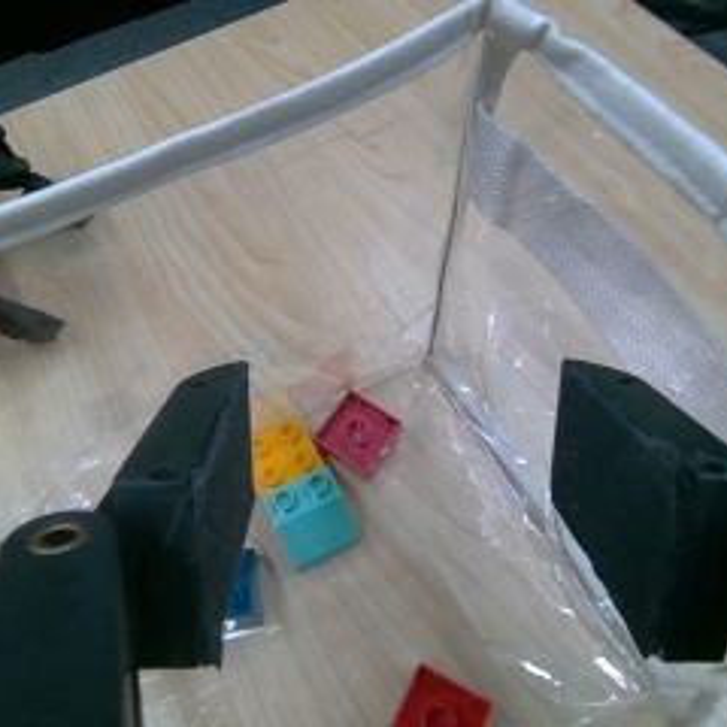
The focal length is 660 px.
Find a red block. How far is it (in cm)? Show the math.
Location: (358, 431)
Endpoints: (332, 415), (387, 452)
Size in the image = √((387 − 332)² + (452 − 415)²) = 66 px
Physical size ≈ 3.3 cm
Distance from the camera = focal length × physical size ÷ size in the image = 660 × 3.3 ÷ 66 = 33.0 cm
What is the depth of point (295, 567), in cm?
29.9
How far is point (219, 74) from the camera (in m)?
0.471
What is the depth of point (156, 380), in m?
0.351
